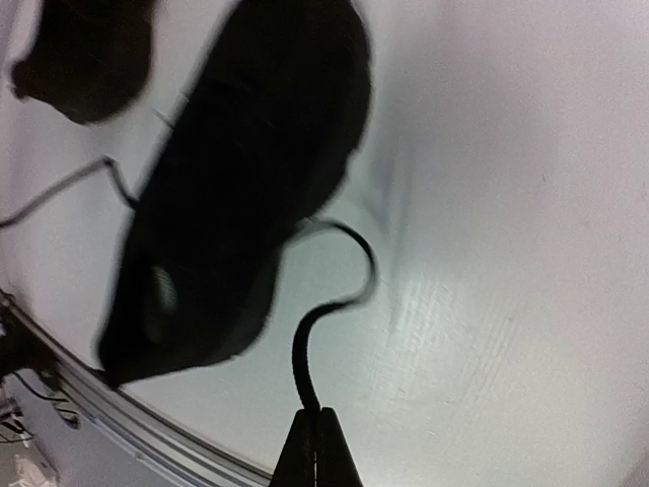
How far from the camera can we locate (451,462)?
0.737 feet

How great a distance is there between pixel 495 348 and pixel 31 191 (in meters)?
0.55

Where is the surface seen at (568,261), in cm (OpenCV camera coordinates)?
(15.5, 1.1, 17.8)

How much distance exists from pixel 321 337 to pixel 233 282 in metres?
0.09

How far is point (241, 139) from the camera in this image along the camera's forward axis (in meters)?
0.16

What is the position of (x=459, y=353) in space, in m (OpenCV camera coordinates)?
(0.095, 0.072, 0.211)

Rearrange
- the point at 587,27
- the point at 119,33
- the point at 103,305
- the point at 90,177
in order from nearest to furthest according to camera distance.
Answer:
1. the point at 587,27
2. the point at 119,33
3. the point at 90,177
4. the point at 103,305

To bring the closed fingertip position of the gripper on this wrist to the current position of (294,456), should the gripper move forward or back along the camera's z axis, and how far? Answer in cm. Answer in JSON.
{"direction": "back", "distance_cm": 2.6}

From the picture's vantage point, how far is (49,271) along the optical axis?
36.8 centimetres

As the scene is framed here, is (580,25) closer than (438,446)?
Yes

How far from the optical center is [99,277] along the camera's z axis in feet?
1.06

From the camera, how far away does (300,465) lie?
6.5 centimetres

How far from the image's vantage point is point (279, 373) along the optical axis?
261 mm

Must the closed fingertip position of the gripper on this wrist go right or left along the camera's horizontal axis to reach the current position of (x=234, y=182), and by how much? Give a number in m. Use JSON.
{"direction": "left", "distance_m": 0.041}

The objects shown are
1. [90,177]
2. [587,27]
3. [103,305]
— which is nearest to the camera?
[587,27]

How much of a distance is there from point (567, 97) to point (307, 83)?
6.18 inches

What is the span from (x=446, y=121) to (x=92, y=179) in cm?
32.8

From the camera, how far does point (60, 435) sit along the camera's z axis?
0.45m

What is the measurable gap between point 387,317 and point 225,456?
0.23 metres

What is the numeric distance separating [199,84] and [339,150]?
8.5 cm

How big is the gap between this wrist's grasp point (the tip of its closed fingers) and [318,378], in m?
0.16

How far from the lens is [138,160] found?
0.28 meters

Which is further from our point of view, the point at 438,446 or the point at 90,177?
the point at 90,177

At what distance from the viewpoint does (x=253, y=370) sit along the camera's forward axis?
0.27m

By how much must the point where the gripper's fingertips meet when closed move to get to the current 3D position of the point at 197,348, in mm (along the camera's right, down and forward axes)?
(-69, 7, 87)

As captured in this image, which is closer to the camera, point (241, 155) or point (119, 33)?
point (241, 155)

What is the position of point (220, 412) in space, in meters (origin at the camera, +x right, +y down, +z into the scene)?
(-0.090, 0.158, 0.294)
